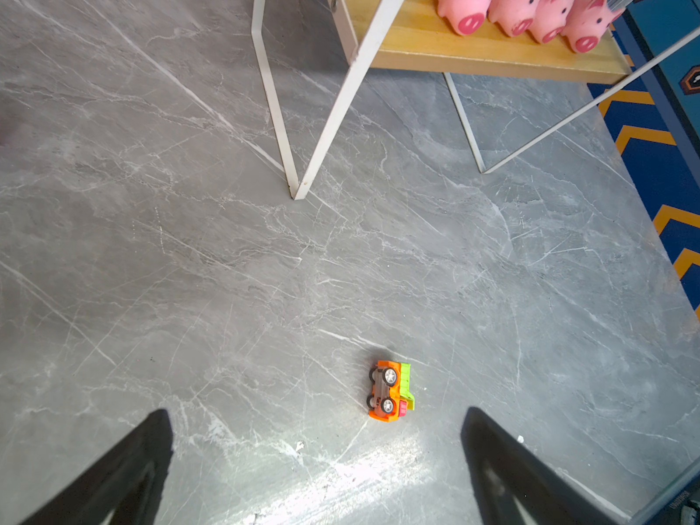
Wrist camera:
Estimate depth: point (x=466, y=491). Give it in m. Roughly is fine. 0.30 meters.
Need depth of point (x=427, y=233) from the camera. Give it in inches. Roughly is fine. 14 inches.
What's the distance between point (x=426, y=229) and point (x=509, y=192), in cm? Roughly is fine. 17 centimeters.
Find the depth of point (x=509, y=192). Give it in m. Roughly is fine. 0.45 meters.
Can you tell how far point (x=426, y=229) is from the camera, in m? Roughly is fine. 0.37 meters.
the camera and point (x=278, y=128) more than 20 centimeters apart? Yes.
